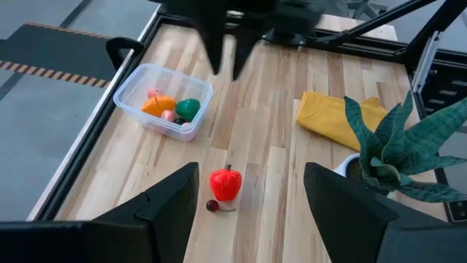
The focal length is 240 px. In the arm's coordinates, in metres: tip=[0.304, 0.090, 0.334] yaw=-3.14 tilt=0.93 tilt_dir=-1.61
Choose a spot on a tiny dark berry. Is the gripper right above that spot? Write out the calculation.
Tiny dark berry: pixel (211, 204)
Going straight down, the gripper lands at: (231, 255)
Offset right in the picture ~ -0.037 m
Offset up in the picture ~ 0.080 m
Picture right, in the arm's axes = (cos(yaw), sin(yaw)) = (cos(-3.14), sin(-3.14)) = (-1.000, -0.002)
Picture up, in the arm's axes = (-sin(yaw), cos(yaw)) = (0.002, -1.000)
Move = offset right * picture right + offset up * picture up = -0.037 * (-1.000, -0.002) + 0.080 * (0.002, -1.000) = (0.037, -0.080) m
Goal = tip + move = (0.304, 0.090) + (0.037, -0.080) = (0.341, 0.010) m
Distance to move = sqrt(0.037**2 + (-0.080)**2) = 0.088 m
Lined up (within 0.02 m)? 0.088 >= 0.02, so no
